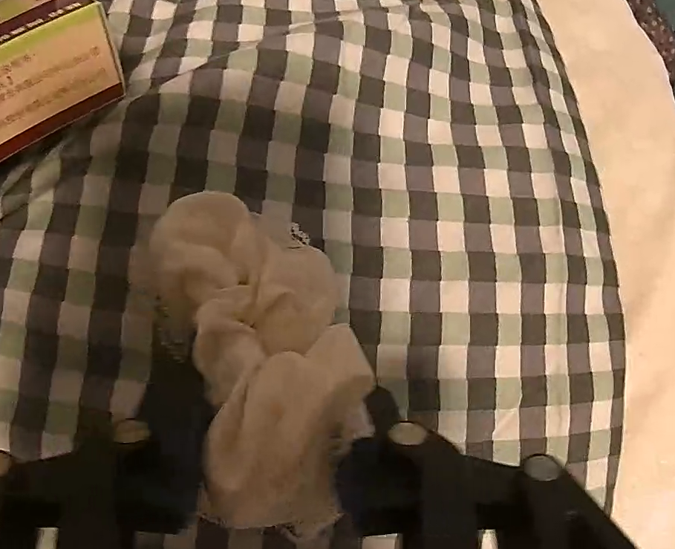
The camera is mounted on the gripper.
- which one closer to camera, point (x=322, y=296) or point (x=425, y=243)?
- point (x=322, y=296)
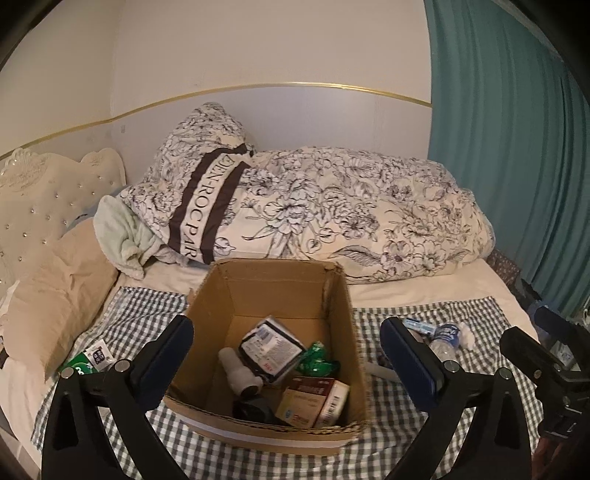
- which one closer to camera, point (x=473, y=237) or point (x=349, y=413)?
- point (x=349, y=413)
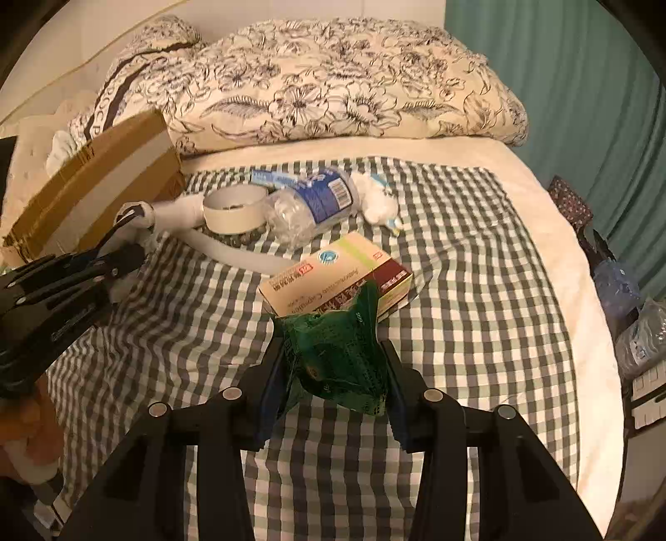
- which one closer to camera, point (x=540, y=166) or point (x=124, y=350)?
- point (x=124, y=350)
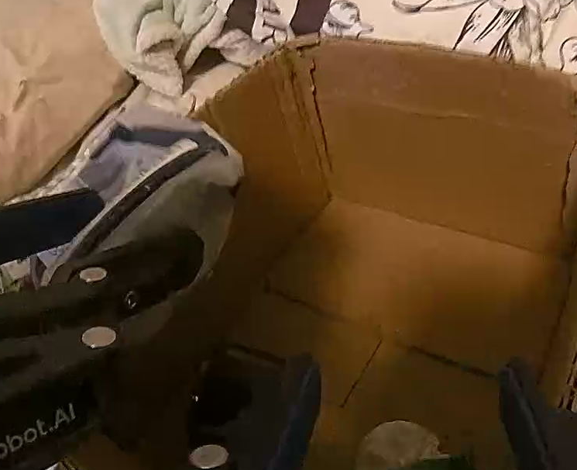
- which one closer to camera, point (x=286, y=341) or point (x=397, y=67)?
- point (x=397, y=67)
